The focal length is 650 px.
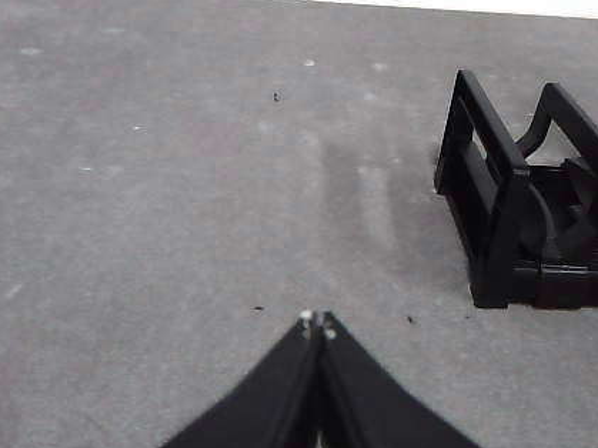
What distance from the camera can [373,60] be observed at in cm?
59.7

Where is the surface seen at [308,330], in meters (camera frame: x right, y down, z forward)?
(0.002, 0.020, 0.122)

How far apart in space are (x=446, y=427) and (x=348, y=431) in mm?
13

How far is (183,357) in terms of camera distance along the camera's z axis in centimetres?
28.2

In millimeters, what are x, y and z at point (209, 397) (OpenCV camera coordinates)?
(-36, 70, 266)

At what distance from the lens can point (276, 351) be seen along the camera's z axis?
0.366 feet

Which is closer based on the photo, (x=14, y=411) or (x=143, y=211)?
(x=14, y=411)

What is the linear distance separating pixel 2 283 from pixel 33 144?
0.455 ft

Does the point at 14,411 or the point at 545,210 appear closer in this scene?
the point at 14,411

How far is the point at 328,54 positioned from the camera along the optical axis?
59.9 centimetres

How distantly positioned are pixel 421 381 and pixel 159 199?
0.615 feet

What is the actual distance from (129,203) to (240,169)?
75 millimetres

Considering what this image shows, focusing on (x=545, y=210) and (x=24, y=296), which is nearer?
(x=24, y=296)

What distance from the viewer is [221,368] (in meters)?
0.278

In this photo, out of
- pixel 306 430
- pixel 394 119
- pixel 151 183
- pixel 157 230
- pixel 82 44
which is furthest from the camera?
pixel 82 44

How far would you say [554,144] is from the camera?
18.70 inches

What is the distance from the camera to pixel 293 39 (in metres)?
0.631

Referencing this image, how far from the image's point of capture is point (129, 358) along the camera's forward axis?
28.0 centimetres

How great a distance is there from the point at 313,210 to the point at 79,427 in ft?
0.592

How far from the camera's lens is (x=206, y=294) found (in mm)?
316

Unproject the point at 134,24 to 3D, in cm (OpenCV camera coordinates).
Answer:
(-16.0, -19.4, 63.2)

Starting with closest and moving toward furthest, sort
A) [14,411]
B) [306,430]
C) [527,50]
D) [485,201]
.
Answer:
[306,430]
[14,411]
[485,201]
[527,50]

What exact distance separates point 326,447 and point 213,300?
0.204 m
